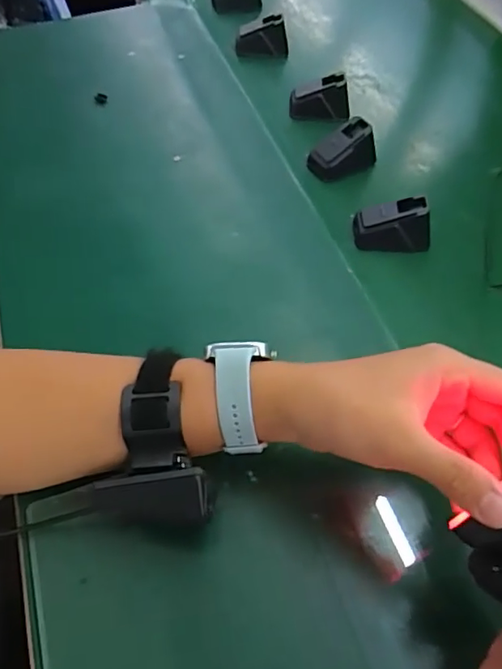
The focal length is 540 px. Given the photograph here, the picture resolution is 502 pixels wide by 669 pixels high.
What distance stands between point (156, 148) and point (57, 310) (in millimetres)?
204

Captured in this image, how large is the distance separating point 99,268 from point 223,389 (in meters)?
0.247

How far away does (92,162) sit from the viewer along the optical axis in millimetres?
560

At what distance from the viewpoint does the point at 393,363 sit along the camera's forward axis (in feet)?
0.967

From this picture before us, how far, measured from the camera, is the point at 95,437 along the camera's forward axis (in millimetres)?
333

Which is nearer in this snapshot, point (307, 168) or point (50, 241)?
point (50, 241)

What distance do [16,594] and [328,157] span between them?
1.615 ft

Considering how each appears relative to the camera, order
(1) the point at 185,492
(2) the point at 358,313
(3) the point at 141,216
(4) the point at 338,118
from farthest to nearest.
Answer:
(4) the point at 338,118, (3) the point at 141,216, (2) the point at 358,313, (1) the point at 185,492

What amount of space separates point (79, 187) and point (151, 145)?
0.293 feet

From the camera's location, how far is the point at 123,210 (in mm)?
529

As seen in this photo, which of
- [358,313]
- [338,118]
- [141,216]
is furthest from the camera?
[338,118]

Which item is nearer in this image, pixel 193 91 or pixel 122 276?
pixel 122 276

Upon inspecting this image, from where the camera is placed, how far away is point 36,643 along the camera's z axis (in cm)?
32.4

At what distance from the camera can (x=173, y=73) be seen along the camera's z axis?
0.651 m

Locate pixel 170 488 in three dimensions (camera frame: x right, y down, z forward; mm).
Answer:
(-47, 89, 312)

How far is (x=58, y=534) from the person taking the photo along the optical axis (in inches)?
14.13

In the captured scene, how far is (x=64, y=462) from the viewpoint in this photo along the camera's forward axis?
335 mm

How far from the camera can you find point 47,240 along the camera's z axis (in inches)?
20.05

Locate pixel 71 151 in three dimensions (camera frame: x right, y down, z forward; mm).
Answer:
(-188, -193, 566)

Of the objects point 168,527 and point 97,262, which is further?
point 97,262

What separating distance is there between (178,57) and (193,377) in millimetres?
514

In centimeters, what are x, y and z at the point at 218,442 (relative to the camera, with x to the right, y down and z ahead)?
(-2.0, 6.6, 32.8)
